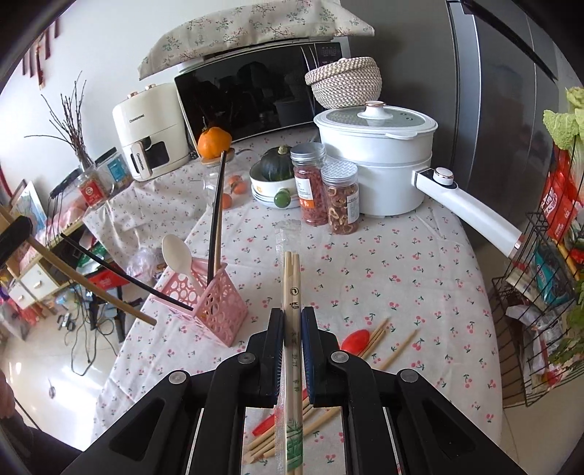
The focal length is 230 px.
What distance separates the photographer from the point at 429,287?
28.7 cm

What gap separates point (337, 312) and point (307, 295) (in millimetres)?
52

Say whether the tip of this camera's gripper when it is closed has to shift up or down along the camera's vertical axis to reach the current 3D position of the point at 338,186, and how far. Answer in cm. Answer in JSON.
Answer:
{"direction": "up", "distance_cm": 14.3}

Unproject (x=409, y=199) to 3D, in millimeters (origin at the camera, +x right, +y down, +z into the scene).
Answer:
(210, -105, 362)

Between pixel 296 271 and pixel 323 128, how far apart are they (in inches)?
11.90

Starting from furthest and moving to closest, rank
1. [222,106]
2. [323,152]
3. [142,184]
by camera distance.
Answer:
[142,184] → [222,106] → [323,152]

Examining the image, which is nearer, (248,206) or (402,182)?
(402,182)

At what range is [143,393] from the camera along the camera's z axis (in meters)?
0.24

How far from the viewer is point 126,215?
58.9cm

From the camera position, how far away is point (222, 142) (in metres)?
0.43

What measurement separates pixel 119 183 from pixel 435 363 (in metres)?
0.93

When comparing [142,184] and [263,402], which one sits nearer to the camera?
[263,402]

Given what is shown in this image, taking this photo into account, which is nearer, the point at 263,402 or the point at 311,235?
the point at 263,402

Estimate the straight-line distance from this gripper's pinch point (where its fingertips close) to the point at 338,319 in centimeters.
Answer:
17.7

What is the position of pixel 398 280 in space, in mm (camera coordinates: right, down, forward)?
(154, 35, 307)

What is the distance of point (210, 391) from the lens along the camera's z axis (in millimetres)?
60

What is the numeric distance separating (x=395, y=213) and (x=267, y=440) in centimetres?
40.9

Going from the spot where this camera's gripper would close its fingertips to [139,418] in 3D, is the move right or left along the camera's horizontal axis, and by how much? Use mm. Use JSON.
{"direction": "left", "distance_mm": 48}

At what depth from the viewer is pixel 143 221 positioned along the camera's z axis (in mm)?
623

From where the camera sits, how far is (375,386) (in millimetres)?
62

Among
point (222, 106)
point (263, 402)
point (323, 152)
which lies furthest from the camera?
point (222, 106)

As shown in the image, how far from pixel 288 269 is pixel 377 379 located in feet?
0.28

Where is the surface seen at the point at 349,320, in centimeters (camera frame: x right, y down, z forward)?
(7.3, 8.3, 28.5)

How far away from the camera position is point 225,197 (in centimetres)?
50.9

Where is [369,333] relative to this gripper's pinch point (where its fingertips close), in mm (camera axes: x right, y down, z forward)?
(95, 60, 136)

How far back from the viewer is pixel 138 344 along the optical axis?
30.2 centimetres

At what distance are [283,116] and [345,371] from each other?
2.064 feet
